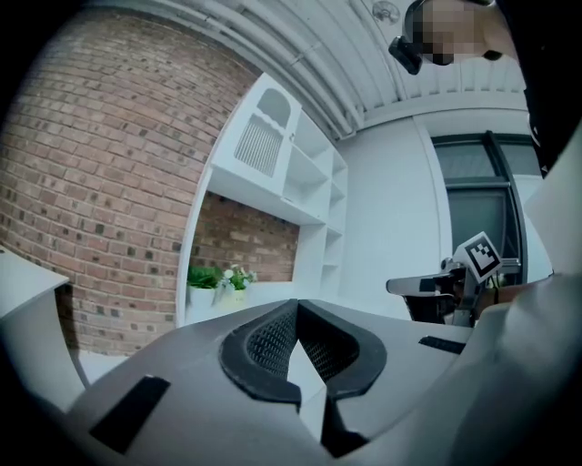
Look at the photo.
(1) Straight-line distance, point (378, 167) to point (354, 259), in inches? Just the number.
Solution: 40.1
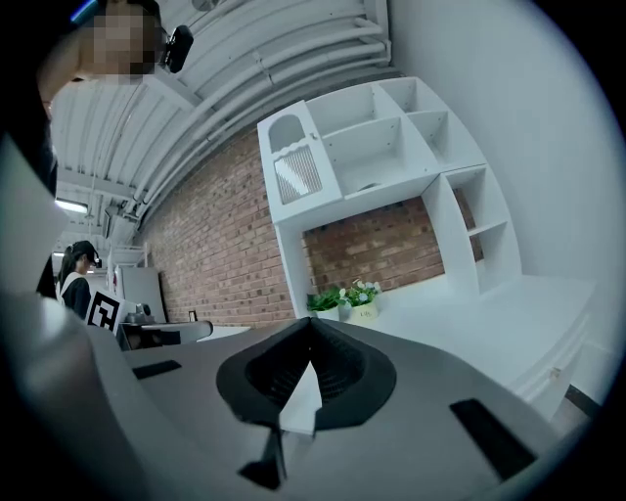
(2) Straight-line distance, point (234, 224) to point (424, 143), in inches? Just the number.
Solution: 50.5
